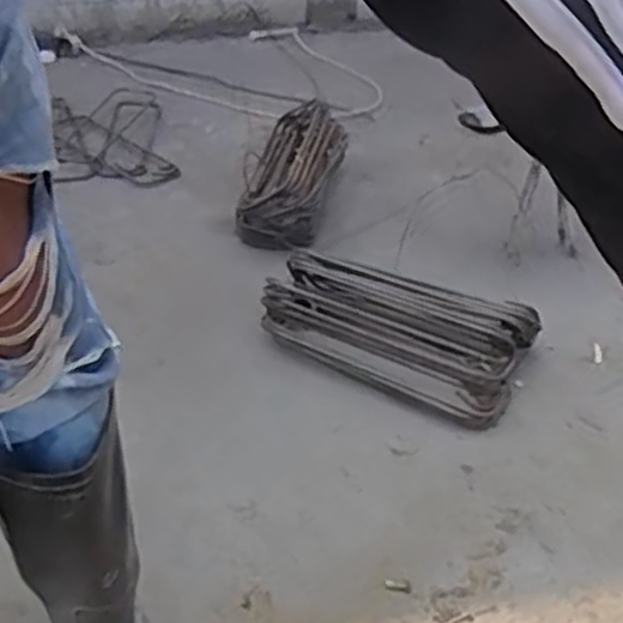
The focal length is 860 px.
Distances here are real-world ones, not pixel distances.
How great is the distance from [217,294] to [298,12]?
1.378 metres

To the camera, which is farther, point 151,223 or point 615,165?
point 151,223

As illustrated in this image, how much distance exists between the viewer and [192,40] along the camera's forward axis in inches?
96.72

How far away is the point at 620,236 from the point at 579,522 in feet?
2.719

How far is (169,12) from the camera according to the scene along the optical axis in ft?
8.023

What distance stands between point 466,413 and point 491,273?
41.3cm

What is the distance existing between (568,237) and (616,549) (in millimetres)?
673

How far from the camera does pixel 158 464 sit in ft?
3.563

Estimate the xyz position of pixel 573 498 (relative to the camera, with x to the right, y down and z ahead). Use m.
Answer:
(0.327, 0.234, 1.073)

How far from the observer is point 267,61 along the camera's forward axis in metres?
2.417

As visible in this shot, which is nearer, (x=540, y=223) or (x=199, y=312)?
(x=199, y=312)

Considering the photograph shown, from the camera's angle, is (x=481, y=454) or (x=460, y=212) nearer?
(x=481, y=454)

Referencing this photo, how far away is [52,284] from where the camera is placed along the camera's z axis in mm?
573

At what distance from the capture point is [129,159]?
182.6 cm

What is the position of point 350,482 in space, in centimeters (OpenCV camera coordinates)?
(4.9, 21.6, 109.1)

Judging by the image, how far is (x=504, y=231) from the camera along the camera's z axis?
60.82 inches

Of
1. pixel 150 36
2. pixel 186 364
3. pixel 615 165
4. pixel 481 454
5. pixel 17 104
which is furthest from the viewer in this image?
pixel 150 36

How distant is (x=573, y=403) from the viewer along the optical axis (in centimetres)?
121.8

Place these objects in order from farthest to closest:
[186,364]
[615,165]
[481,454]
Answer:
1. [186,364]
2. [481,454]
3. [615,165]

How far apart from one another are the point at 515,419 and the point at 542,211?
453 millimetres

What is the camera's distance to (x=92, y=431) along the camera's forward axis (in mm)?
647

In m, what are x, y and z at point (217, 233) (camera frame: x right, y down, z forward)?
(-0.173, -0.144, 1.586)

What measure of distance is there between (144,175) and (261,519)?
0.946 m
